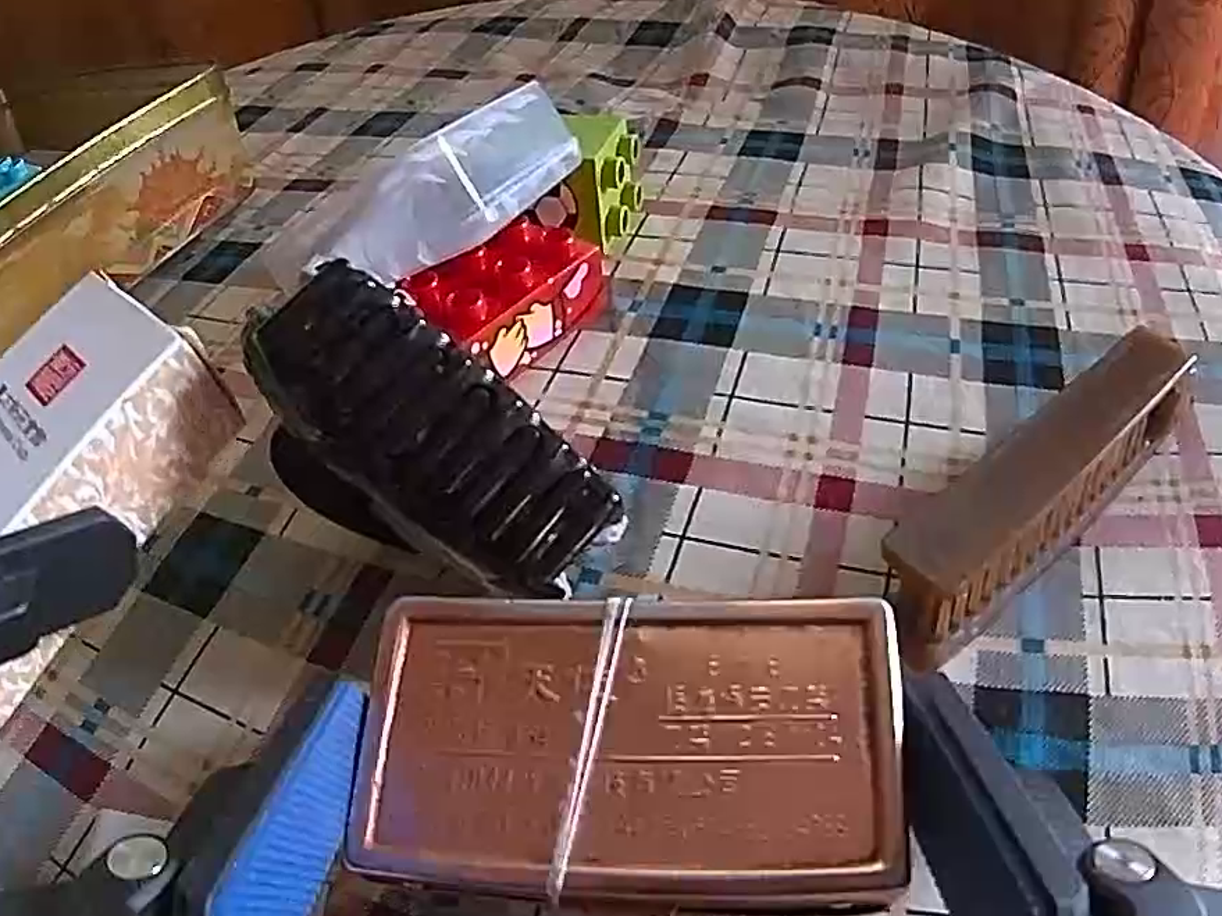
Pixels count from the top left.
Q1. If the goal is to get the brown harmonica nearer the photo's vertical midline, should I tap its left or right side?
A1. Right.

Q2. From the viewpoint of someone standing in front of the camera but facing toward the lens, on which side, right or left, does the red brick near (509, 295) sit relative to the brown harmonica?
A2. Right.

